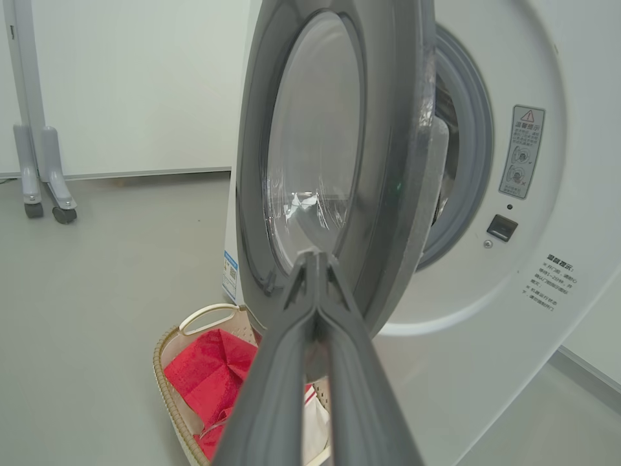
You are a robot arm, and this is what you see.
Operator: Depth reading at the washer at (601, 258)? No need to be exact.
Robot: It's roughly 250 millimetres from the lens.
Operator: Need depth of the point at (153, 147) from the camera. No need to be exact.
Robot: Somewhere near 1184 millimetres.
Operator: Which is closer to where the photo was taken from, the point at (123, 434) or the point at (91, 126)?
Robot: the point at (123, 434)
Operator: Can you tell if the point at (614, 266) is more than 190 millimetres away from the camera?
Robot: yes
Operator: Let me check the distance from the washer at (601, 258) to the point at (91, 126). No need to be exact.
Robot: It's about 1316 millimetres.
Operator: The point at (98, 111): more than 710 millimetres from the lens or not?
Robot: yes
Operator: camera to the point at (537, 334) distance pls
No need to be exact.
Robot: The depth is 290 millimetres.
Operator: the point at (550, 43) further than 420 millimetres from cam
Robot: no
